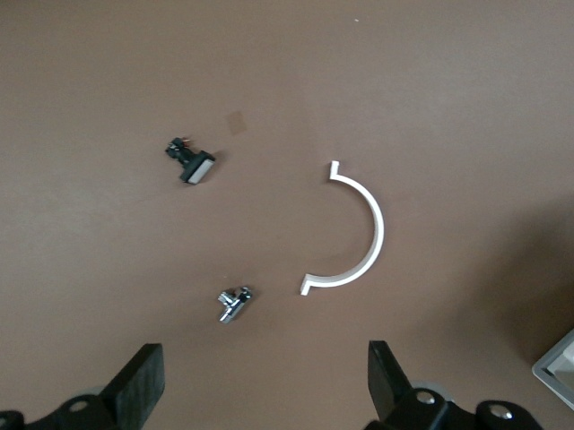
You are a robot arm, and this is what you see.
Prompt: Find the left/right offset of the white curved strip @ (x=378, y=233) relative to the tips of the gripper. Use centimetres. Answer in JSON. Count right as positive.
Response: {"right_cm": 13.3}

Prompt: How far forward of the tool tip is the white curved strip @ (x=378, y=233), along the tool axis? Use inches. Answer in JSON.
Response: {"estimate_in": 12.6}

